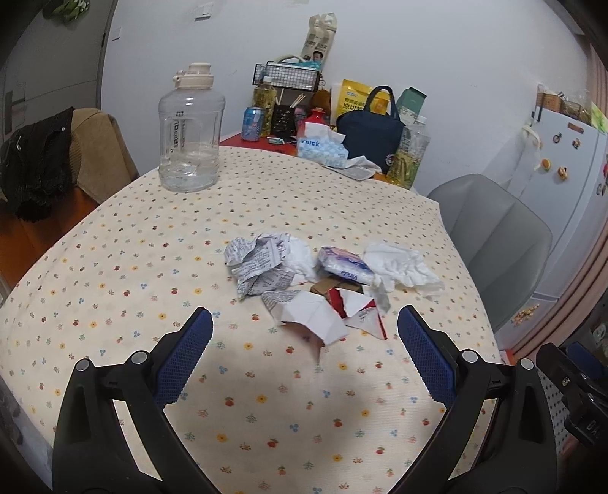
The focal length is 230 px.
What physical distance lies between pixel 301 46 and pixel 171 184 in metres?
0.88

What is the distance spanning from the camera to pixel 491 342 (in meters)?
0.23

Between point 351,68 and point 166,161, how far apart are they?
88.4 centimetres

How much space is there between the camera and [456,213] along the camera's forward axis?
25.49 inches

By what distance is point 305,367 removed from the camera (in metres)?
0.18

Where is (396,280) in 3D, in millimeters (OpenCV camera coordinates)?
(118, 47, 277)

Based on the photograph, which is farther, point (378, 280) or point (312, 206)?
point (312, 206)

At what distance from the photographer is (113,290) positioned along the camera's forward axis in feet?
0.61

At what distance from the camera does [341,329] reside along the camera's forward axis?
19.7 centimetres

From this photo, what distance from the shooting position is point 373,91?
62.8 cm

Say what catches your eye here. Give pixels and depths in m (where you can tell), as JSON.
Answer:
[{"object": "white tissue", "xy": [402, 268], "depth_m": 0.282}, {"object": "dotted tablecloth", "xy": [151, 266], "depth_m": 0.228}, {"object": "tissue box", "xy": [323, 148], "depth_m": 0.596}, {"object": "blue-white wrapper", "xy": [344, 265], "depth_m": 0.234}, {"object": "large clear water jug", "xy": [189, 133]}, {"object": "torn red-and-white carton", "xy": [323, 315], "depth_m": 0.189}]

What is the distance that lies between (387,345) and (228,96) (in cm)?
115.0

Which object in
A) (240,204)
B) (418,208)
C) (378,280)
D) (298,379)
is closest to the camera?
(298,379)

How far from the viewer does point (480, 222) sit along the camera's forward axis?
1.939ft

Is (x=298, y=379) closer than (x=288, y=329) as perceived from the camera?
Yes

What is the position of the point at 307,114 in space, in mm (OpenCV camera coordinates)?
(18, -530, 864)

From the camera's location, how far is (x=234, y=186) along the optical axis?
1.381 feet

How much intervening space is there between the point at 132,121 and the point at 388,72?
56.14 inches
